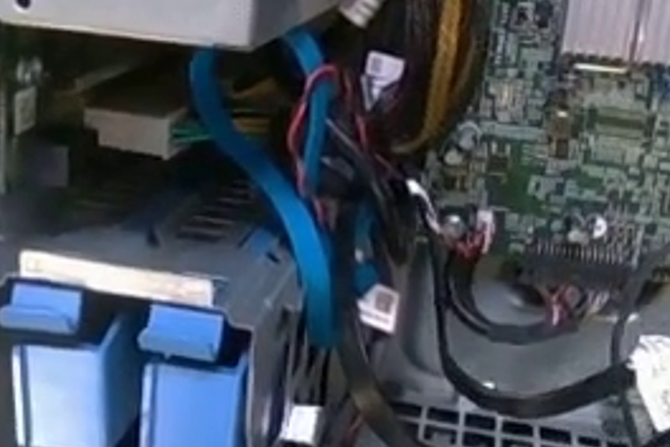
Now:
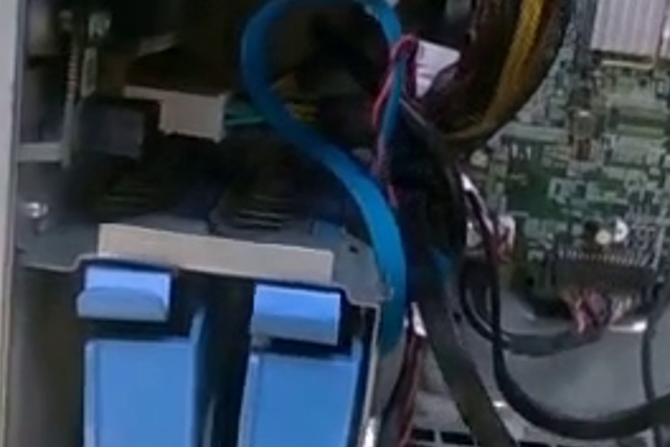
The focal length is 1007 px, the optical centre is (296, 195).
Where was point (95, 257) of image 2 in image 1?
[18, 276]
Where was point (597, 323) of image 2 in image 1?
[573, 315]
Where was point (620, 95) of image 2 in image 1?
[598, 95]
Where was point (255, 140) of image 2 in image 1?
[209, 152]
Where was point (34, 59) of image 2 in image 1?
out of view
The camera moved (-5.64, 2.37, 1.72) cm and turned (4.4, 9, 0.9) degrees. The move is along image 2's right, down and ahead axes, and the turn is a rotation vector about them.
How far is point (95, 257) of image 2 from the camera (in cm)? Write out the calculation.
In image 1: (18, 276)
Lens distortion: small
Without the rotation = (18, 276) rotated by (-4.4, -9, -0.9) degrees = (-163, 368)
Disparity in x = -163 − 95 = -258 px
Pixels from centre = -163 − 296 = -459 px
Depth = (focal length × move right − pixels from centre × move ahead) / disparity = (1007 × (-5.64) − (-459) × 1.72) / (-258) = (-5679.48 − (-789.48)) / (-258) = -4890 / (-258) = 19.0 cm
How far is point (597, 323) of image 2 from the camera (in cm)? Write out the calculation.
In image 1: (573, 315)
Lens distortion: small
Without the rotation = (573, 315) rotated by (-4.4, -9, -0.9) degrees = (413, 387)
Disparity in x = 413 − 597 = -184 px
Pixels from centre = 413 − 296 = 117 px
Depth = (focal length × move right − pixels from centre × move ahead) / disparity = (1007 × (-5.64) − 117 × 1.72) / (-184) = (-5679.48 − 201.24) / (-184) = -5880.72 / (-184) = 32.0 cm
